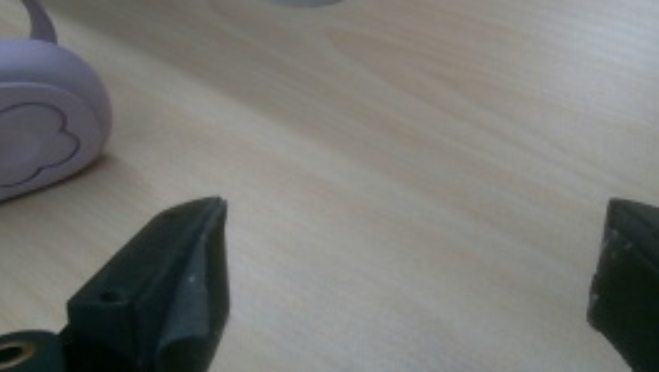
> Work out how far the spot at column 173, row 8 is from the camera's viewpoint.
Its depth is about 9.4 inches.
> Okay, the spot at column 490, row 355 versus the spot at column 485, row 235: which one's closer to the camera?
The spot at column 490, row 355 is closest.
> What depth would a depth sensor at the camera report for the spot at column 121, row 323?
The spot at column 121, row 323 sits about 2.6 inches away.
> Along the viewing direction, how far away is the spot at column 365, row 56?
Maybe 8.2 inches.
